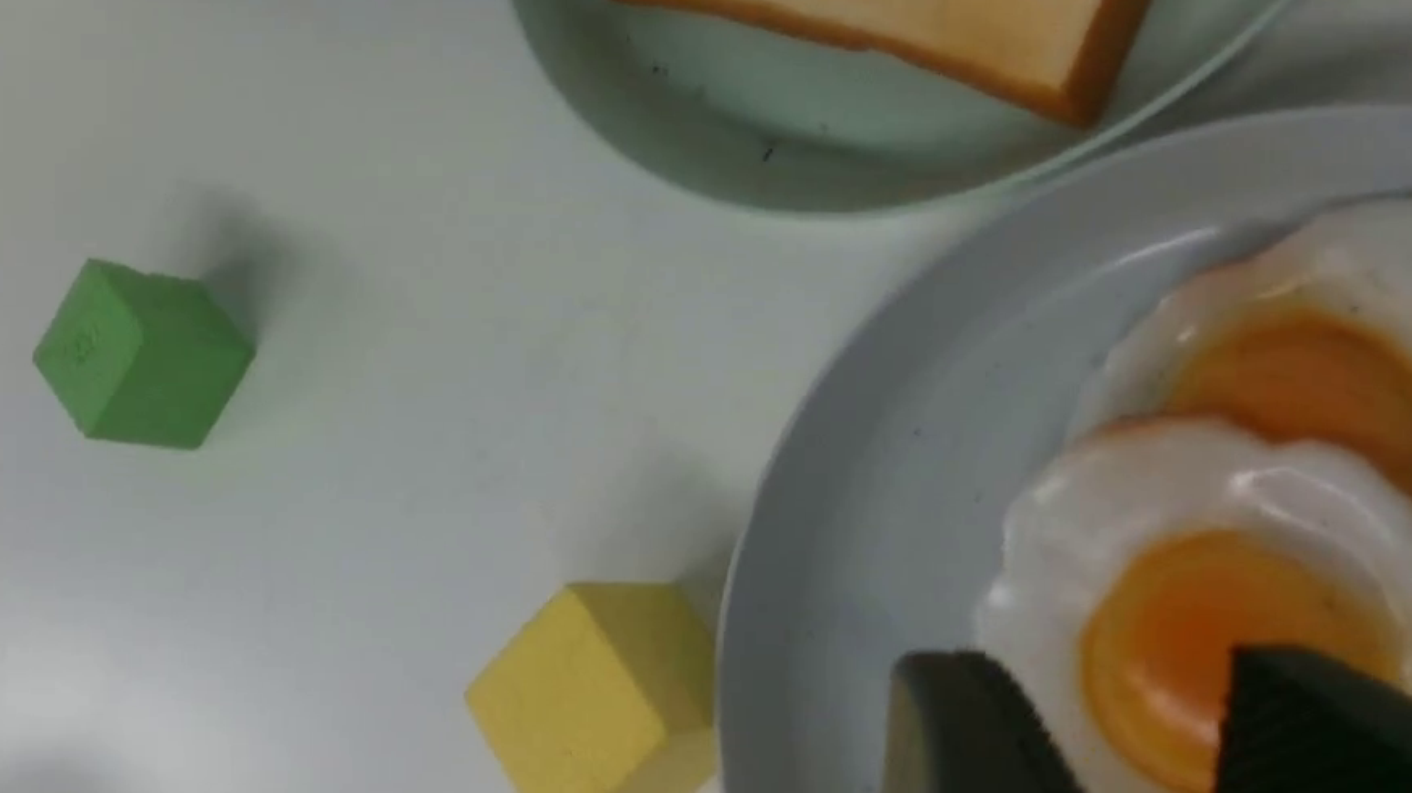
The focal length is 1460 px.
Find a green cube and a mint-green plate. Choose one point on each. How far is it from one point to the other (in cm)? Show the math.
Green cube: at (146, 352), depth ≈ 36.0 cm
Mint-green plate: at (777, 121), depth ≈ 28.9 cm
Offset in the image plane ≈ 14.9 cm
Depth offset = 36.0 − 28.9 = 7.1 cm
Straight-line distance = √(offset in the image plane² + depth offset²) = √(14.9² + 7.1²) = 16.5 cm
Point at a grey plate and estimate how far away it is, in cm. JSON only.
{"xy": [928, 425], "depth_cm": 26.0}
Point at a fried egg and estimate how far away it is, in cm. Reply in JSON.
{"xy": [1201, 541], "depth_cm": 21.5}
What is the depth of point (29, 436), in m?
0.445
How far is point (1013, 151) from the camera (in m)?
0.254
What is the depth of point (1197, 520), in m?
0.217
